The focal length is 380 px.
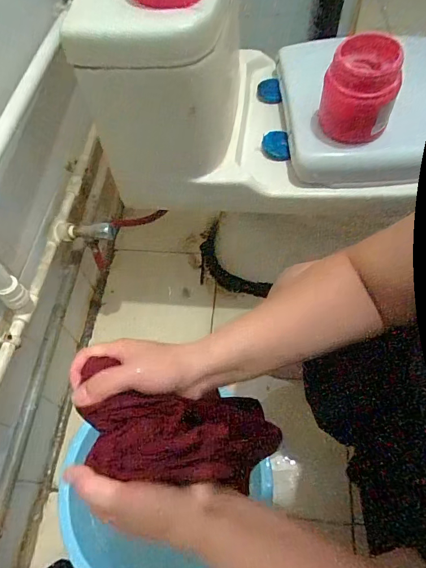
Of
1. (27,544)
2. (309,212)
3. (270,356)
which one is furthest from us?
(27,544)

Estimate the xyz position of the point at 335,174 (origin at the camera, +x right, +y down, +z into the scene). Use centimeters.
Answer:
(18.8, -16.8, 58.3)

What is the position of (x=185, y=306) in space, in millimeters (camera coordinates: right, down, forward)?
(-71, 57, 974)

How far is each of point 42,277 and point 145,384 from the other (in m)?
0.45

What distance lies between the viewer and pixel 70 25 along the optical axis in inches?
26.86

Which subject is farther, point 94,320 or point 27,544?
point 94,320

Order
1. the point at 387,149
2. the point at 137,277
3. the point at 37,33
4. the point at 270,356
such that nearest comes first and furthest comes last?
the point at 270,356 → the point at 387,149 → the point at 37,33 → the point at 137,277

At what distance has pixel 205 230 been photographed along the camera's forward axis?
1.05 meters

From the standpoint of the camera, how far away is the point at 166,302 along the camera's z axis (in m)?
0.99

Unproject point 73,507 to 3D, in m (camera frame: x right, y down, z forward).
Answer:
(-0.229, 0.366, 0.620)

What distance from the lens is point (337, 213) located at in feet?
2.09

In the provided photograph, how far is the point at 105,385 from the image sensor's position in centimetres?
31.7

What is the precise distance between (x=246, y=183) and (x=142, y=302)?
1.721 feet

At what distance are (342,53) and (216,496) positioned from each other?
1.850 feet

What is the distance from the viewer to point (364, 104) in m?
0.51

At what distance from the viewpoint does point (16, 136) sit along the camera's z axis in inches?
29.18

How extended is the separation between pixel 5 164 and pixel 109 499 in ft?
2.38

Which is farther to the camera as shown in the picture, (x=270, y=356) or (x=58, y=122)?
(x=58, y=122)

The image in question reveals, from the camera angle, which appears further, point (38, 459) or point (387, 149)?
point (38, 459)

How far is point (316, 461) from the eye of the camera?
734 mm

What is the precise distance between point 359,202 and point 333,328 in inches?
12.18

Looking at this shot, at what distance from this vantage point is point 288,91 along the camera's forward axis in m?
0.72

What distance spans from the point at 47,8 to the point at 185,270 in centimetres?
65.2
